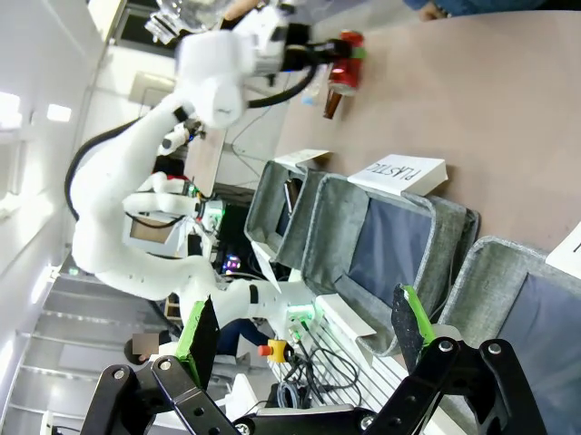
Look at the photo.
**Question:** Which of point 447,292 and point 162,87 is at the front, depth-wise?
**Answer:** Point 447,292.

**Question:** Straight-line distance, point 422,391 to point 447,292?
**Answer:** 15 in.

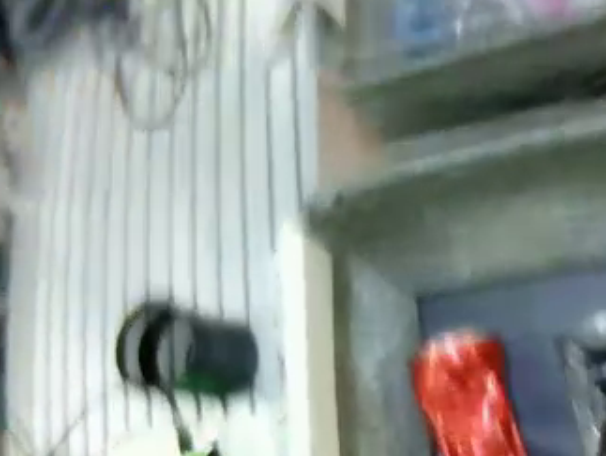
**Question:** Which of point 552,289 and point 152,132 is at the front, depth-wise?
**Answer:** Point 552,289.

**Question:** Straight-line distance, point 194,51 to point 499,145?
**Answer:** 20 in.

